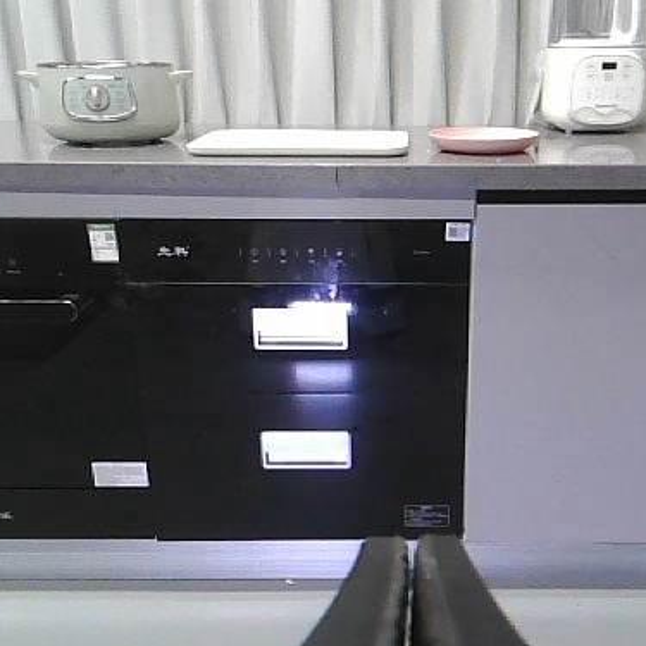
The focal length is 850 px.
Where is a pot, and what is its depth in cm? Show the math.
Location: (97, 102)
Opposite edges: (104, 61), (104, 142)
Size in the image = 142 - 61 = 81 px
Actual size ~ 13.4 cm
Depth = focal length * actual size / size in the image = 850 * 13.4 / 81 = 140.6 cm
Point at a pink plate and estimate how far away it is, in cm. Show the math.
Location: (479, 138)
Opposite edges: (436, 141), (534, 141)
Size in the image = 534 - 436 = 98 px
Actual size ~ 16.7 cm
Depth = focal length * actual size / size in the image = 850 * 16.7 / 98 = 144.8 cm
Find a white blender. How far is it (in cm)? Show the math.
Location: (595, 59)
Opposite edges: (545, 65), (645, 65)
Size in the image = 645 - 545 = 100 px
Actual size ~ 20.0 cm
Depth = focal length * actual size / size in the image = 850 * 20.0 / 100 = 170.0 cm
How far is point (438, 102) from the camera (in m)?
1.915
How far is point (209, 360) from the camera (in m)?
1.498
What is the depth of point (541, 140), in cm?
165.2
